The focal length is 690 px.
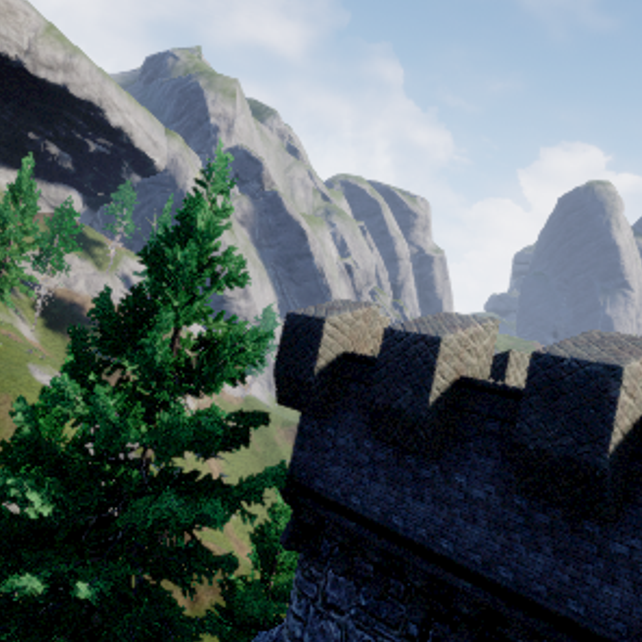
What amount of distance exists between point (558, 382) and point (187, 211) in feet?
23.4

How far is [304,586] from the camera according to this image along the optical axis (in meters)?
13.2

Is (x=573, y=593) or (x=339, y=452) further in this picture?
(x=339, y=452)

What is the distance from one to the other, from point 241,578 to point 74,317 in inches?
2418

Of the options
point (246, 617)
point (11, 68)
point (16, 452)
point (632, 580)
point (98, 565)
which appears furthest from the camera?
point (11, 68)

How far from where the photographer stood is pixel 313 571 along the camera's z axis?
13059mm

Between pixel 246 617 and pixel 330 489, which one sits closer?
pixel 330 489

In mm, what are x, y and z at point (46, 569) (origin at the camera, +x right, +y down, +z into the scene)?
(-3920, 3627, 10637)

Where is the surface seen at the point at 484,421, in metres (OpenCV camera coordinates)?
(2.39, 1.46, 9.79)

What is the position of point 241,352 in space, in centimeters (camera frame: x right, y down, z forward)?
(-130, 56, 1228)

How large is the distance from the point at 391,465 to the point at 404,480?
15.5 inches

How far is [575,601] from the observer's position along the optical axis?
8.11m

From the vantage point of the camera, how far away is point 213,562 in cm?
1383

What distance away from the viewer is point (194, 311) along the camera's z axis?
1245cm

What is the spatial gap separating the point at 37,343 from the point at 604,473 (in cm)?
7341

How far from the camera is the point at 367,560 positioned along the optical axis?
1193cm

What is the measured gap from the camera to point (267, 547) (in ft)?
84.8

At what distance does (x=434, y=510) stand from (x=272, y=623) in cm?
1791

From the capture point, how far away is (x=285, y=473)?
12.3m

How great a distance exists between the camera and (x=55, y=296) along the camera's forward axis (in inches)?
3236

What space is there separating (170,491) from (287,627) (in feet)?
14.2

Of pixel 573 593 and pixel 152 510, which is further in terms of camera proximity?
pixel 152 510

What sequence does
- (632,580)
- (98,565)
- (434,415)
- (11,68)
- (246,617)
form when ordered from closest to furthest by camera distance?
1. (632,580)
2. (434,415)
3. (98,565)
4. (246,617)
5. (11,68)
